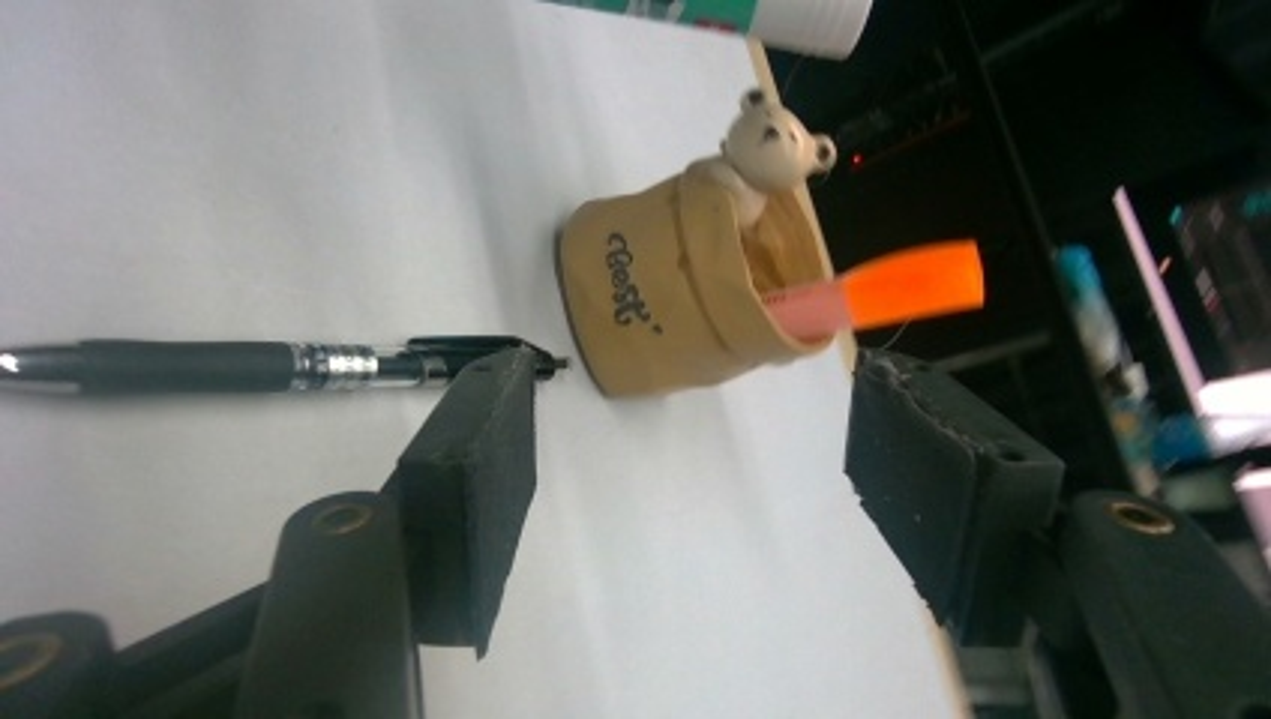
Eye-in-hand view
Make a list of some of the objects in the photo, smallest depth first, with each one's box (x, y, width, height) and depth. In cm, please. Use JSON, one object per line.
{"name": "black pen", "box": [0, 336, 567, 59], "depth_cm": 12.3}
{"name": "orange marker", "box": [764, 240, 219, 99], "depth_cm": 20.6}
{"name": "tan bear pen holder", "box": [558, 90, 275, 305], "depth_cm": 21.3}

